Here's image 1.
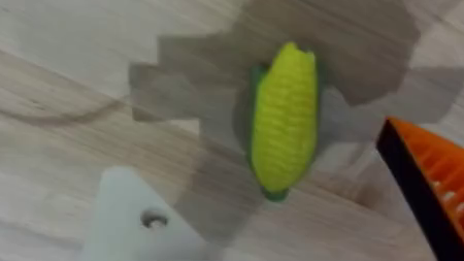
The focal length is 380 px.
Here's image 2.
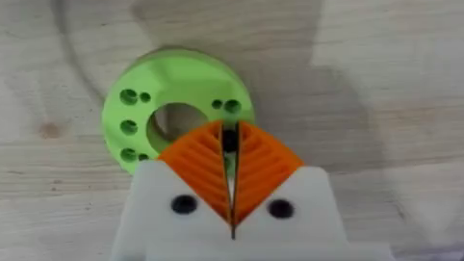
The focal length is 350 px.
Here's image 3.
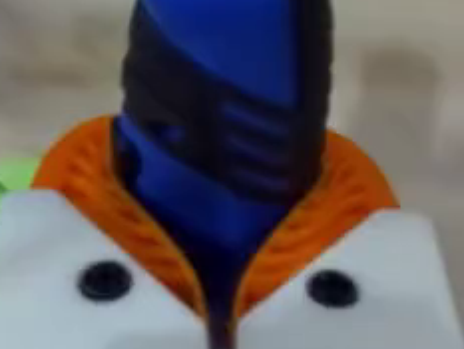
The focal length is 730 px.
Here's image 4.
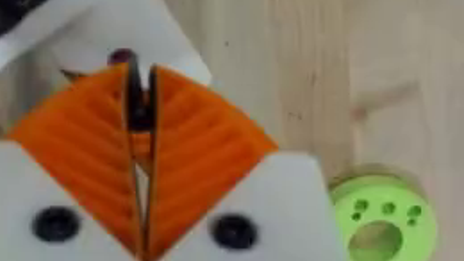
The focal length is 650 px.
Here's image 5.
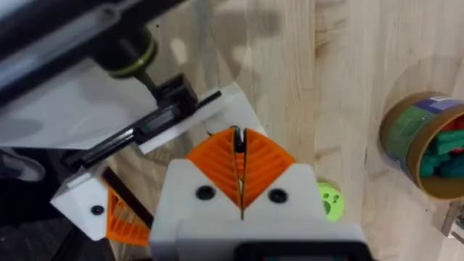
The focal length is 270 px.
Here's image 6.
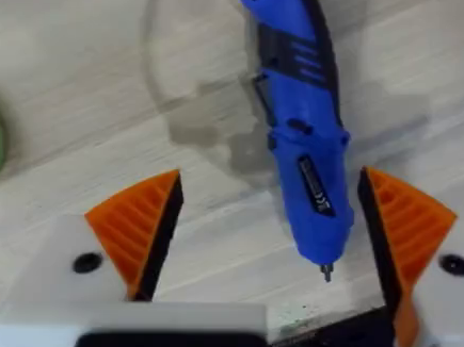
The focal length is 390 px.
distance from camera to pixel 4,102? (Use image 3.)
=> Roughly 44.3 centimeters.
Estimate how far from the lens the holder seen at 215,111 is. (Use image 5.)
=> Roughly 19.2 centimeters.
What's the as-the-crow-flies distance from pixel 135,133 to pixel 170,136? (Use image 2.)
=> Roughly 2.4 centimeters.
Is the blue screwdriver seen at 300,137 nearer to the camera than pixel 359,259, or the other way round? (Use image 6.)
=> The blue screwdriver seen at 300,137.
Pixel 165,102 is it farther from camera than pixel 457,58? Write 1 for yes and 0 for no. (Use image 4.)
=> 0
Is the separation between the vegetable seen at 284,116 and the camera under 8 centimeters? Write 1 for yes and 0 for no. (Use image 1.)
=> 0
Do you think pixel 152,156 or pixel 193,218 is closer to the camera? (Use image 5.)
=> Pixel 193,218.
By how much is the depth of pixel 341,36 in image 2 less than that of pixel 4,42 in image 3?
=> 24.5 centimeters.
